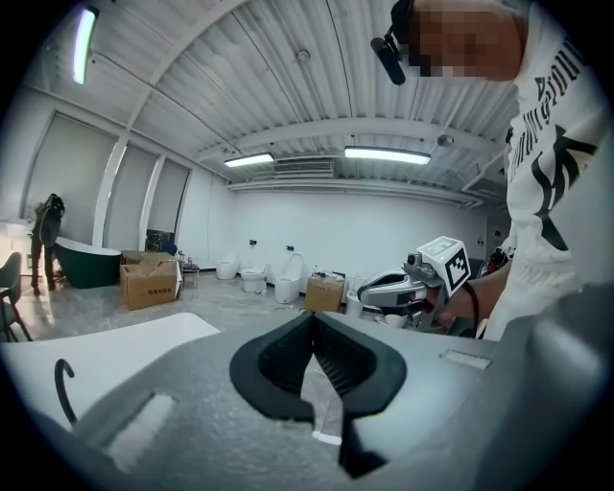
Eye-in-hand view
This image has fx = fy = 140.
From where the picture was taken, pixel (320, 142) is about 2.23 m away.
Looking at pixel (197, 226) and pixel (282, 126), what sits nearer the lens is pixel (282, 126).
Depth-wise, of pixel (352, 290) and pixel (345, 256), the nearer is pixel (352, 290).
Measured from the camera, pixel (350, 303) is 2.46 m away.
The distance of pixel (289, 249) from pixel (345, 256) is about 1.39 m.
